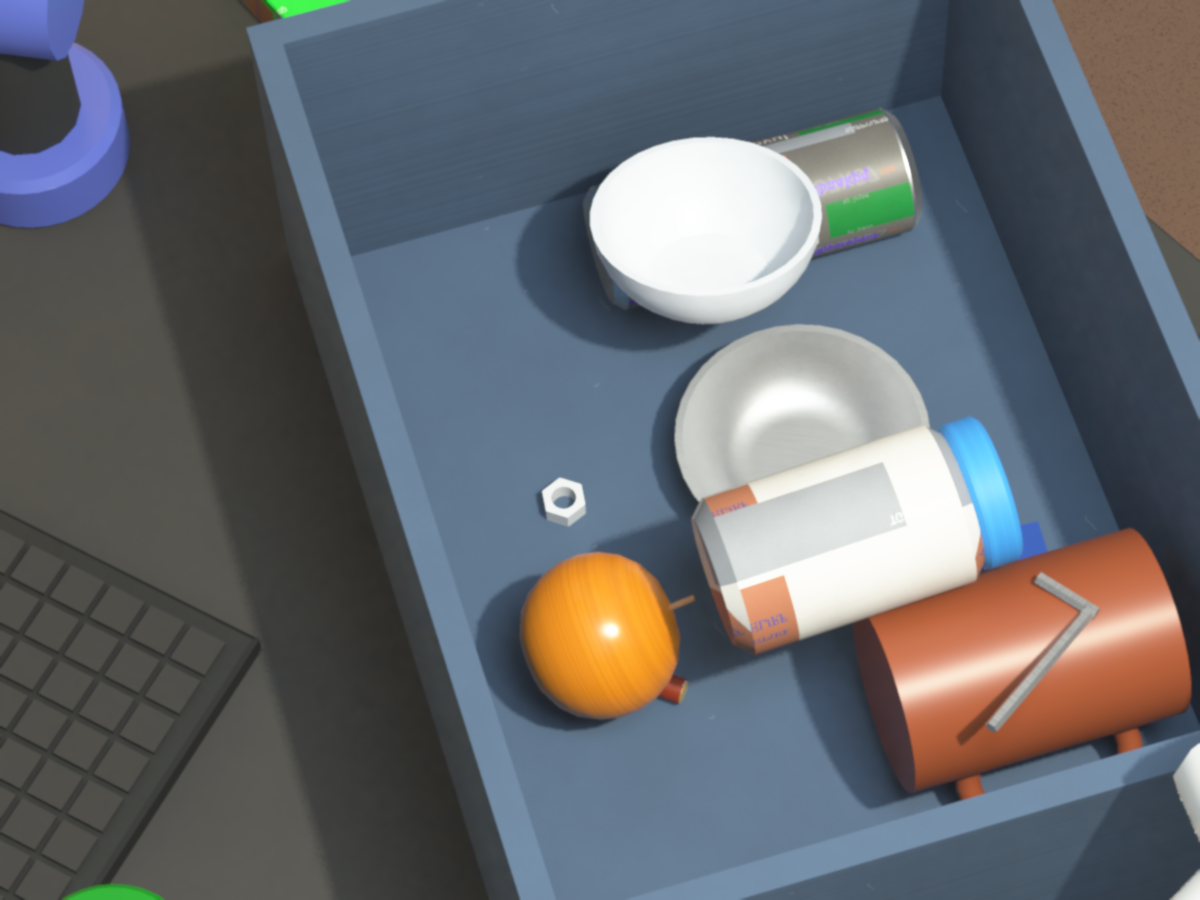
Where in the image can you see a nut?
[560,491]

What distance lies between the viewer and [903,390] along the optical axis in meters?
1.61

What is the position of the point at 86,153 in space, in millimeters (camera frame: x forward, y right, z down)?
(1669, -216, -125)

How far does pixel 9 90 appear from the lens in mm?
1626

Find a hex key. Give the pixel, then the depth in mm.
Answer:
(1052, 651), 1472 mm

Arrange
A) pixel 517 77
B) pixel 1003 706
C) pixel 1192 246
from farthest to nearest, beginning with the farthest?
pixel 1192 246 > pixel 517 77 > pixel 1003 706

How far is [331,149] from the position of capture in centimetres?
160.3

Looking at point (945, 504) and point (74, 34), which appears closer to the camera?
point (945, 504)

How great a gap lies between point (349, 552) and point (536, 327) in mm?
128

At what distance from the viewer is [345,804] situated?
1.56 m

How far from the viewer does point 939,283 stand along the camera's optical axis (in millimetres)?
1665

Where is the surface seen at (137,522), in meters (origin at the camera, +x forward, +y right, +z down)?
(1.626, -0.190, 0.030)

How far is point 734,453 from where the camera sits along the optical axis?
1625 millimetres

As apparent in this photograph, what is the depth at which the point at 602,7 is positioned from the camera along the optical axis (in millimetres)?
1573

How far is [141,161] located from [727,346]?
0.28m

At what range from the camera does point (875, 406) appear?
162.5cm

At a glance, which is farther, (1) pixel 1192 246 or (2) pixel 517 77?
(1) pixel 1192 246

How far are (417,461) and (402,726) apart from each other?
0.12 metres

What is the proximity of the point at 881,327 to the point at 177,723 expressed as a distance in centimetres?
33.8
